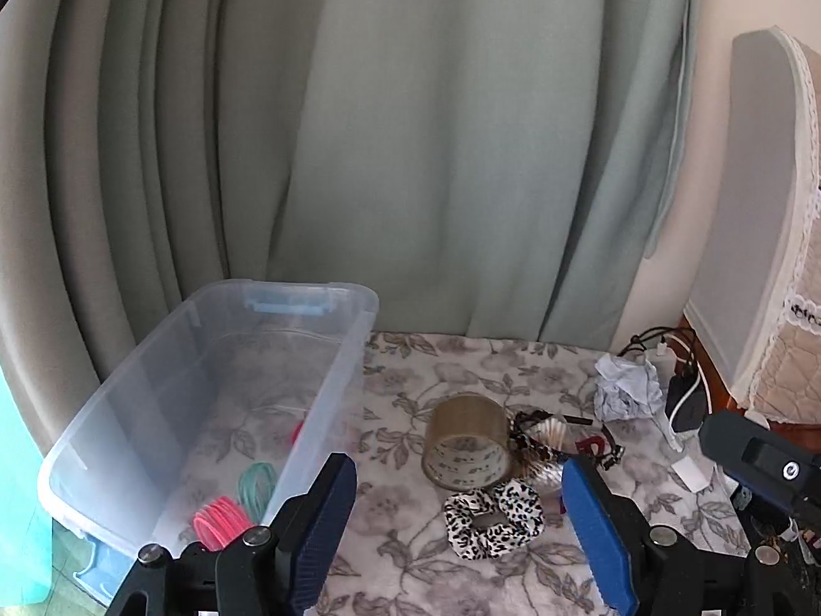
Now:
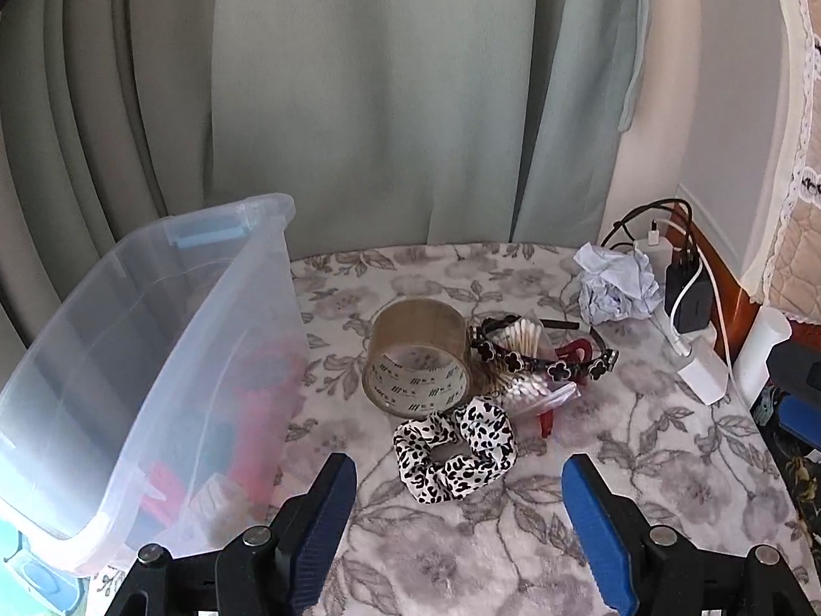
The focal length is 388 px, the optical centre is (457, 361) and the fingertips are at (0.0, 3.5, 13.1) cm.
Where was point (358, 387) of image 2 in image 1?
[408, 461]
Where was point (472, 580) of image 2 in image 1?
out of view
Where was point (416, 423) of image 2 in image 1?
[465, 496]
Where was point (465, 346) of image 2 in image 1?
[506, 438]
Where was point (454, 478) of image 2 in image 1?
[493, 541]
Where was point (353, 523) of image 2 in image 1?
[405, 572]
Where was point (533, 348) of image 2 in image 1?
[559, 442]
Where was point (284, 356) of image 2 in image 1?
[340, 424]
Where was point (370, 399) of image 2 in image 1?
[424, 474]
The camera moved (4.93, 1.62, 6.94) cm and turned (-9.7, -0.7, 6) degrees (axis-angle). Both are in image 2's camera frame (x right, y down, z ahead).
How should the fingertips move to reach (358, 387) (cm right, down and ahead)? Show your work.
In image 1: (408, 461)
Lens distortion: small
Without the rotation = (408, 461) rotated by (9.7, 0.7, -6) degrees = (421, 397)
Disparity in x = 421 - 358 = 63 px
Pixels from centre = 421 - 457 = -36 px
Depth = (focal length * move right - pixels from centre * move ahead) / disparity = (388 * 4.93 - (-36) * 6.94) / 63 = (1912.84 - (-249.84)) / 63 = 2162.68 / 63 = 34.3 cm
Right of the camera ≈ -9.0 cm
Down from the camera ≈ 2.4 cm
From the fingertips = (right, down, depth) - fingertips = (-9.0, 2.4, 34.3) - (0.0, 3.5, 13.1) = (-9.0, -1.1, 21.2) cm
If I closed now, would that point be between the fingertips? no
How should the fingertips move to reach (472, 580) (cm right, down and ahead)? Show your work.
In image 1: out of view, so can't triangulate
Depth by eye ≈ 22.3 cm
Right of the camera ≈ 1.0 cm
Down from the camera ≈ 14.2 cm
From the fingertips = (right, down, depth) - fingertips = (1.0, 14.2, 22.3) - (0.0, 3.5, 13.1) = (1.0, 10.7, 9.2) cm
If I closed now, would that point be between the fingertips? no
